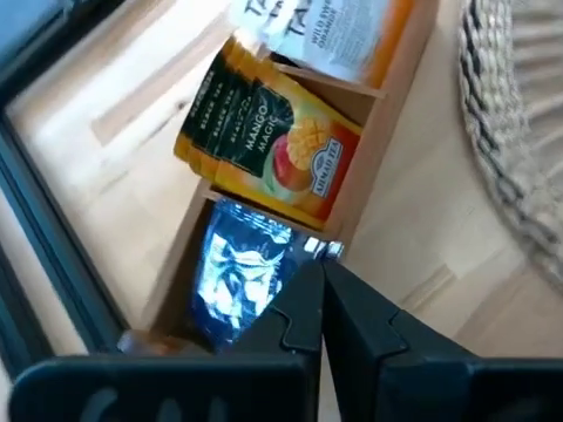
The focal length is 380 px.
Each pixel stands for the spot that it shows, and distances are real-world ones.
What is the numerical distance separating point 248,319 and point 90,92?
0.756ft

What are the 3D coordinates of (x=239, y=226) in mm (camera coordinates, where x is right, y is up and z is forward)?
(-19, -7, 172)

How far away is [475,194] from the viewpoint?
0.207 m

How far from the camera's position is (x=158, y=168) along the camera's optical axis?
0.864ft

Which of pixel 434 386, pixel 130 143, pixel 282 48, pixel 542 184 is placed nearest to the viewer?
pixel 434 386

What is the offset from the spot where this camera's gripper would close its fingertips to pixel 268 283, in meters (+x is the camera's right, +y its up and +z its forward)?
(-0.018, -0.010, 0.048)

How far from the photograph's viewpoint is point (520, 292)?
0.626 ft

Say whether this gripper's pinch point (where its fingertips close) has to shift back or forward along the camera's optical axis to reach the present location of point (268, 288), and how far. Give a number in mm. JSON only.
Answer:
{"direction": "forward", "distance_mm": 48}

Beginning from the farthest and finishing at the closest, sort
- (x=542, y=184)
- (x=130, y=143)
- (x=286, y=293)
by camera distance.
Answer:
(x=130, y=143)
(x=542, y=184)
(x=286, y=293)

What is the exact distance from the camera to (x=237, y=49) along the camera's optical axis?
7.09 inches

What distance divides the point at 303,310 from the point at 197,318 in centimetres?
12.1

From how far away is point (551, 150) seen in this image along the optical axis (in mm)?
199

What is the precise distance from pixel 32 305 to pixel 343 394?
0.262 m

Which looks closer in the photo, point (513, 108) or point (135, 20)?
point (513, 108)

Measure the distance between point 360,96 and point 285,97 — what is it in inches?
1.49

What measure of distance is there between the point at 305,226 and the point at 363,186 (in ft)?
0.118

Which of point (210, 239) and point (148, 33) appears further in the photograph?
point (148, 33)

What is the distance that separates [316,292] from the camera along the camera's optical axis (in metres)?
0.082

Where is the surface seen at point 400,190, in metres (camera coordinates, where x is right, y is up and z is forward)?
(0.069, 0.012, 0.218)

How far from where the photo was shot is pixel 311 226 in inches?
7.86

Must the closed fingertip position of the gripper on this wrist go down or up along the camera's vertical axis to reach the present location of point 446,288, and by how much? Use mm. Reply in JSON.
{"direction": "down", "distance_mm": 22}

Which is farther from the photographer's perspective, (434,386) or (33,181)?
(33,181)

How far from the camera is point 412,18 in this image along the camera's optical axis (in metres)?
0.191

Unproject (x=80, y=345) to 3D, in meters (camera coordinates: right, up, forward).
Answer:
(-0.131, -0.087, 0.247)

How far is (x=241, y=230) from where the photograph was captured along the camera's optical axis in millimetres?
171

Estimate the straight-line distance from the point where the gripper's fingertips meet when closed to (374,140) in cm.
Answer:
10.0

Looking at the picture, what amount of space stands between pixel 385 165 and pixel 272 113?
7.9 centimetres
